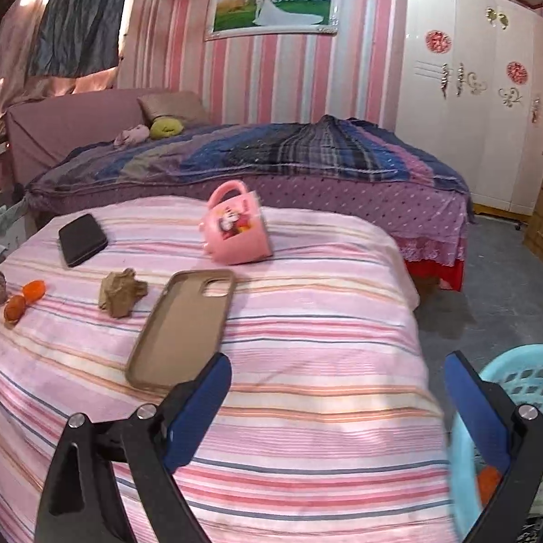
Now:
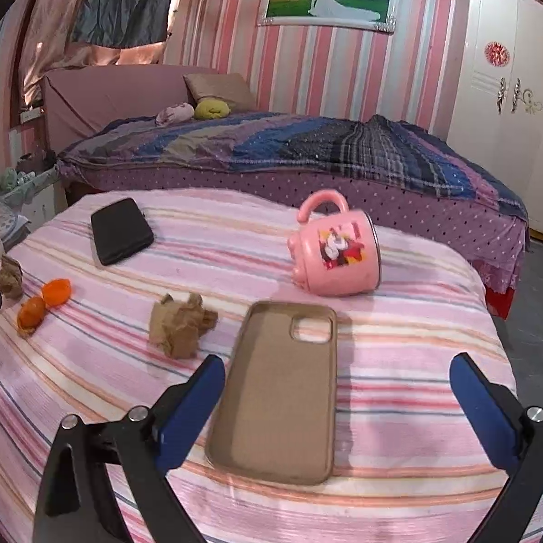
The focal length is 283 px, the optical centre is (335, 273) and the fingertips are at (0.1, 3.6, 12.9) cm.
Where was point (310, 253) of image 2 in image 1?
[213, 229]
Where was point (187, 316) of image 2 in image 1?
[121, 282]
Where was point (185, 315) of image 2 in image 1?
[120, 281]
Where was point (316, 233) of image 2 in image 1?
[215, 213]
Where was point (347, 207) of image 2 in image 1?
[246, 191]
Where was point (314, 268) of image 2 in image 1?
[215, 240]
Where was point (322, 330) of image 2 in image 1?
[224, 288]
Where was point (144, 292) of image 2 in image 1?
[99, 280]
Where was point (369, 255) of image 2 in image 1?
[256, 223]
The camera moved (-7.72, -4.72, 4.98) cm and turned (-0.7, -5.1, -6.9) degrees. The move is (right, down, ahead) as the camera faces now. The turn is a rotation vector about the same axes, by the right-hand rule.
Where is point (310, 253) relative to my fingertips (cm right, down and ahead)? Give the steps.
Match in image 1: (213, 229)
Lens distortion: too large to triangulate
Estimated depth ~ 23.5 cm
Right of the camera = (x - centre x) * depth / focal length = (310 - 335) * 23.5 / 283 = -2.1 cm
Down from the camera = (y - centre y) * depth / focal length = (253 - 273) * 23.5 / 283 = -1.7 cm
Offset = (right, down, depth) - fingertips = (-2.1, -1.7, 23.5) - (0.1, 3.6, 12.9) = (-2.2, -5.3, 10.6) cm
Between the fingers? no
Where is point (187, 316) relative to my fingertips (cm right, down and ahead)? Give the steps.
Match in image 1: (121, 282)
Lens distortion: too large to triangulate
Estimated depth ~ 17.4 cm
Right of the camera ~ -10.2 cm
Down from the camera ~ 3.0 cm
Offset = (right, down, depth) - fingertips = (-10.2, 3.0, 17.4) - (0.1, 3.6, 12.9) = (-10.3, -0.6, 4.5) cm
Between the fingers? no
